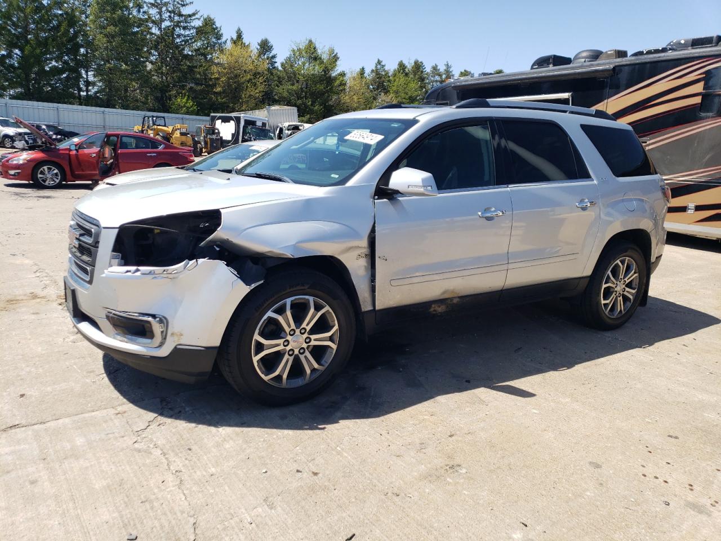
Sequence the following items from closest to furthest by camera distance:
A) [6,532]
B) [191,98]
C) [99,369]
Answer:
[6,532] → [99,369] → [191,98]

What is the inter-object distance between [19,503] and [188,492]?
0.74m

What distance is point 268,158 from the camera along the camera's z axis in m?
4.55

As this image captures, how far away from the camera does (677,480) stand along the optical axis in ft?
9.82

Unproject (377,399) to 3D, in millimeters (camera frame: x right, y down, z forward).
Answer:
(113, 848, 3762)

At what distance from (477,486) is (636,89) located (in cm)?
909

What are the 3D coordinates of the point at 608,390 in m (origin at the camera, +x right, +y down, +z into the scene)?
(1.76, 0.85, 4.06)

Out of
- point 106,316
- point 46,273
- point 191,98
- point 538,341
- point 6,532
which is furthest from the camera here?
point 191,98

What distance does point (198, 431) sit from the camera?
328 centimetres

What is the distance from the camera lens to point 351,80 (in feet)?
240

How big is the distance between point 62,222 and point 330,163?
24.0 ft

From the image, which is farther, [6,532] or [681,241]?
[681,241]

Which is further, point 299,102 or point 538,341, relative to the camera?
point 299,102

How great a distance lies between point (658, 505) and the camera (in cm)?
278

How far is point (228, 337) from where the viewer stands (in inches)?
131

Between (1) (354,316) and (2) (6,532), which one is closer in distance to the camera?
(2) (6,532)

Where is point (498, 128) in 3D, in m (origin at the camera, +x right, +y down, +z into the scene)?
(1.07, -1.09, 4.43)

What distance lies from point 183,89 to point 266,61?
11379mm

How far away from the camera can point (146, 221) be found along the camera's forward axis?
10.8ft

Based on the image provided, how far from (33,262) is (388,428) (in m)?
5.39

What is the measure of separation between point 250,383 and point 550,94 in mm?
9187

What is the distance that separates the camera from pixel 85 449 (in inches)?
120

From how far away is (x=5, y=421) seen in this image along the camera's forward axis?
3293 millimetres
